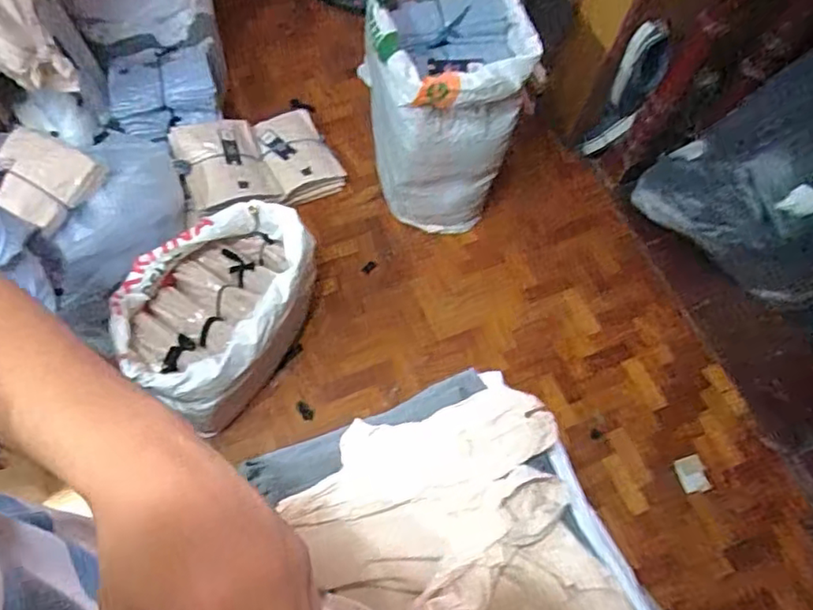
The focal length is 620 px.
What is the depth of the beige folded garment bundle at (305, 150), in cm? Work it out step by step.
Opposite edges: (280, 114), (322, 197)
Actual size ≈ 25.6 cm
Apparent size = √((322 - 280)² + (197 - 114)²) = 93 px
Depth = focal length · actual size / apparent size = 620 · 25.6 / 93 = 170.7 cm
